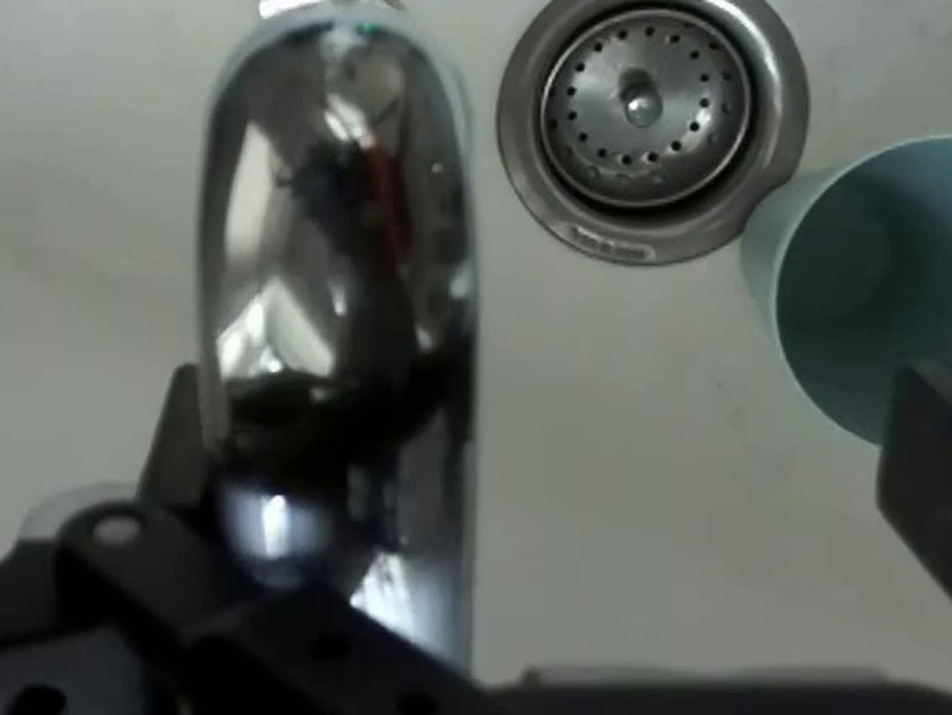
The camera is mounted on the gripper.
(1) open gripper how much for the perforated strainer @ [648, 97]?
[A] 24 mm
[B] 144 mm
[C] 79 mm
[D] 44 mm
Solution: C
(2) Quick one: depth of the perforated strainer @ [648, 97]?
[A] 463 mm
[B] 678 mm
[C] 993 mm
Solution: A
